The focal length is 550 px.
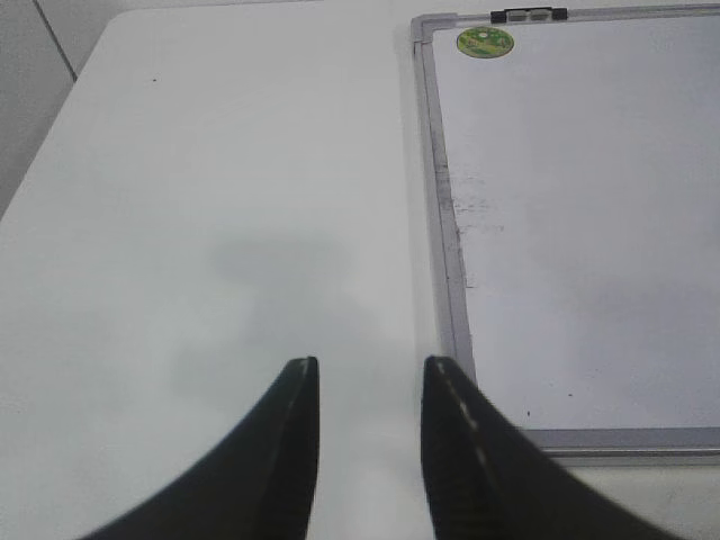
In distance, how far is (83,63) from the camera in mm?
605

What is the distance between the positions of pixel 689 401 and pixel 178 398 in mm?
299

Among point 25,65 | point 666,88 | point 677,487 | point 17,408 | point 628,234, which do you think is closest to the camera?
point 677,487

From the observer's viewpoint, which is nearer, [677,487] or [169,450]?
[677,487]

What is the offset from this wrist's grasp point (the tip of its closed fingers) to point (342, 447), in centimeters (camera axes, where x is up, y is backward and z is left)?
(-7.5, -19.5, 1.3)

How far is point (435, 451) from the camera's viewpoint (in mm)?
102

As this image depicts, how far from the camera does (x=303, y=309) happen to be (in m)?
0.375

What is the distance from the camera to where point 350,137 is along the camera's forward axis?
484 mm

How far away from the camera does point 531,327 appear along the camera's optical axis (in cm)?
35.4

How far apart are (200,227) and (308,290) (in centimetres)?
10.8

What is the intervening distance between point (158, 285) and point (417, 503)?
229 millimetres

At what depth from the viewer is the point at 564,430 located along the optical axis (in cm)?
31.2

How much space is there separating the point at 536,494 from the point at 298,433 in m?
0.038

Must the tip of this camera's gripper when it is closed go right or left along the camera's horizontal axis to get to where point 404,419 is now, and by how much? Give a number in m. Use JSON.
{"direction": "right", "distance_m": 0.023}

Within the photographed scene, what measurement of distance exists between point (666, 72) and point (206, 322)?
1.500 ft

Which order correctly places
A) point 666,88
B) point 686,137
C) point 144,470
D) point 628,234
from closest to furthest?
point 144,470 → point 628,234 → point 686,137 → point 666,88

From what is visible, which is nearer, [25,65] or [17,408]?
[17,408]

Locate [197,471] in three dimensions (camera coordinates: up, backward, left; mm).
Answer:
(-30, -75, 22)

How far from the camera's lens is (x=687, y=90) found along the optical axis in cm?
49.1

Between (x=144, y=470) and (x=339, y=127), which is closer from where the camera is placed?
(x=144, y=470)

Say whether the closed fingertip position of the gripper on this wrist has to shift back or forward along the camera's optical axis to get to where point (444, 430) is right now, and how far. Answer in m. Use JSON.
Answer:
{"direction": "back", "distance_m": 0.025}

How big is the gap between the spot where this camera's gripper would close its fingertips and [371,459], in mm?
206

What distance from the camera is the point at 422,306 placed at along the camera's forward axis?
1.213 ft

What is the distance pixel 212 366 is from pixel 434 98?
31.1cm

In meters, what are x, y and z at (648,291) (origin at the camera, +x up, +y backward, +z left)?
(-0.026, -0.365, -0.189)

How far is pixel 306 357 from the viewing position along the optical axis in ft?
1.152

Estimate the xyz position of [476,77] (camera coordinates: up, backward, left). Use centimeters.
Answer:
(16.5, -52.4, -11.0)
